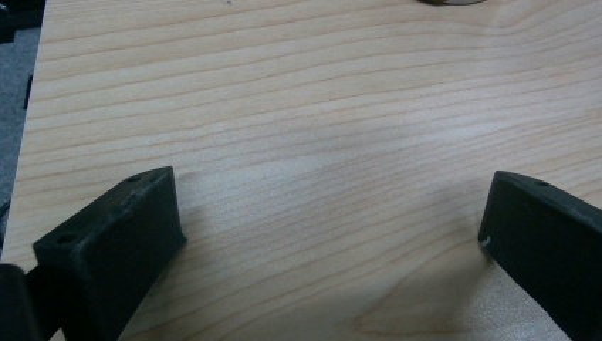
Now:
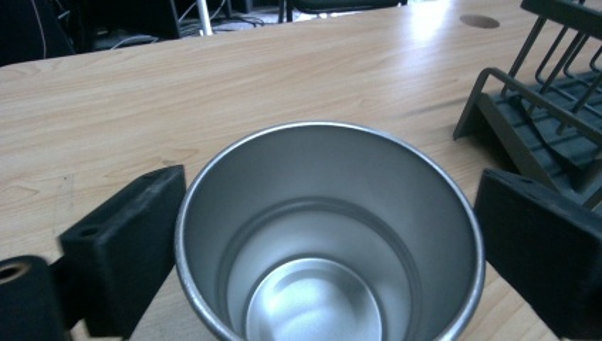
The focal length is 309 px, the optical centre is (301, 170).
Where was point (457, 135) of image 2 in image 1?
out of view
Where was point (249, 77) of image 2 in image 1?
out of view
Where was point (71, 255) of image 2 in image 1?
on the gripper
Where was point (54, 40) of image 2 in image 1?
out of view
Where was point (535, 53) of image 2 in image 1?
out of view
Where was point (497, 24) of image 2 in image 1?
out of view
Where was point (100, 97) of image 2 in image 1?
out of view
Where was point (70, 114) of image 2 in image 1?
out of view
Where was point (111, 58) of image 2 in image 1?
out of view
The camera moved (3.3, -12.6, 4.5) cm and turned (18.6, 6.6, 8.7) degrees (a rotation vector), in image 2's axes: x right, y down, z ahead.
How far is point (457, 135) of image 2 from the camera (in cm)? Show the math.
Match in image 1: out of view, so can't triangulate
Estimated depth ≈ 22.9 cm
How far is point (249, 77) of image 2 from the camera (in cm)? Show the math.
Match in image 1: out of view, so can't triangulate
Estimated depth ≈ 29.3 cm
